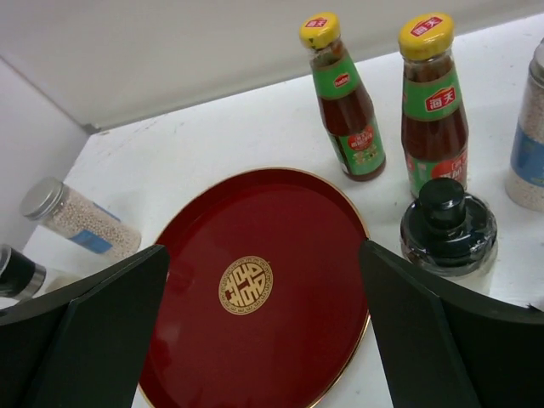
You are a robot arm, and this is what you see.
Pixel (259,229): less than 20 cm from camera? Reply YES or NO.
NO
I wonder if pixel (121,82) is further away from the camera than pixel (13,294). Reply YES or NO.
YES
Let me know whether pixel (351,314) is farther from the camera than 20 cm. Reply YES or NO.
YES
Nearer to camera: pixel (210,26), or pixel (316,259)? Reply in plain English.
Comparing pixel (210,26) and pixel (316,259), the smaller distance from the camera belongs to pixel (316,259).
Say the depth of pixel (171,82). Reply in plain English.
Relative to the camera, pixel (171,82) sits at a depth of 67.5 cm.
Please estimate how far pixel (171,82) lies from pixel (210,26). Reply in plain English.
Straight-line distance, pixel (171,82) to pixel (210,26): 16.9 cm.
Estimate, in the real 3D scene, the distance from pixel (13,294) to pixel (259,229). Reply in plain English.
The direct distance between pixel (13,294) and pixel (259,229) works out to 31.4 cm.
